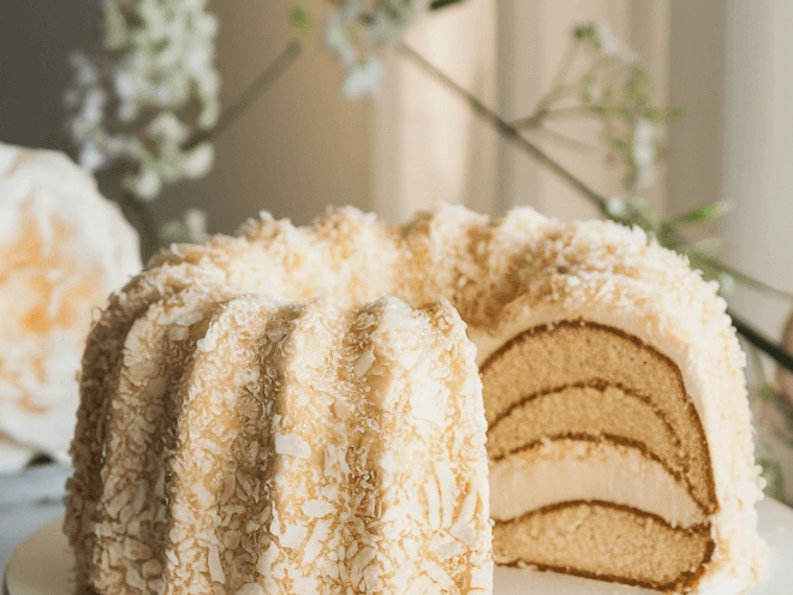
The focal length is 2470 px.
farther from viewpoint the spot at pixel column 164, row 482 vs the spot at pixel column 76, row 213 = The spot at pixel column 76, row 213.
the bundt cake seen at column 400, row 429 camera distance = 819mm.
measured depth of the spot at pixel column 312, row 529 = 822mm.
